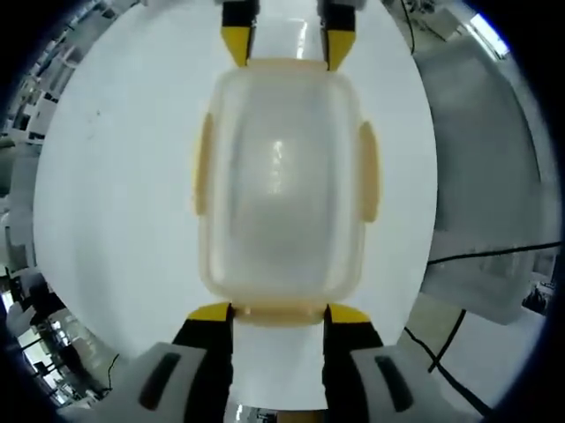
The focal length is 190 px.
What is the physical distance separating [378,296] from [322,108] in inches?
9.39

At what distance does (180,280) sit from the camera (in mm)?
199

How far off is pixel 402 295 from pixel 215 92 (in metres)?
0.364

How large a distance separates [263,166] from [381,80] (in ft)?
0.733

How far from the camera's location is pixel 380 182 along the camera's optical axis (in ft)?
0.625

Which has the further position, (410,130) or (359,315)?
(410,130)

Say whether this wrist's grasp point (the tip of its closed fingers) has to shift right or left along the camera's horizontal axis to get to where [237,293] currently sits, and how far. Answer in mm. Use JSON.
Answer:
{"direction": "left", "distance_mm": 43}

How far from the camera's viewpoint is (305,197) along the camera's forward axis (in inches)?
7.38

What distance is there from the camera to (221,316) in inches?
3.31

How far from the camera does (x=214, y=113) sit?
0.189m

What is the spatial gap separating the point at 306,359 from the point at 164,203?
0.913ft

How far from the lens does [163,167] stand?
193 millimetres

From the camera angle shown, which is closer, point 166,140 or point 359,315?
point 359,315

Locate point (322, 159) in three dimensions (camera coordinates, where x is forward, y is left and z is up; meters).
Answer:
(0.187, -0.047, 0.064)

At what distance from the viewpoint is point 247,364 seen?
0.203m

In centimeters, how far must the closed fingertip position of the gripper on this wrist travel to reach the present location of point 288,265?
6.8

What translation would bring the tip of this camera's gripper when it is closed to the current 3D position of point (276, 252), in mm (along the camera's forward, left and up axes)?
(65, -1, 16)

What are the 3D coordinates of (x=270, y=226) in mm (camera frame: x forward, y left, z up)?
(188, 8, -7)

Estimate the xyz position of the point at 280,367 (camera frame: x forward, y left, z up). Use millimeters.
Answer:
(202, -2, -213)

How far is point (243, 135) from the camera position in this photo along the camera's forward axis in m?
0.187

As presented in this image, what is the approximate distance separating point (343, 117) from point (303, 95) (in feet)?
0.180

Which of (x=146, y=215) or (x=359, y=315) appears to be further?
(x=146, y=215)

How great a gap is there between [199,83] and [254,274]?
25.9 cm

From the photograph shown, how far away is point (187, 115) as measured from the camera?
18.9 cm

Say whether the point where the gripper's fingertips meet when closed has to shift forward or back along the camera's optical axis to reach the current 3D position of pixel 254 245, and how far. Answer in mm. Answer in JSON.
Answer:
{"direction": "forward", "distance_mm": 66}
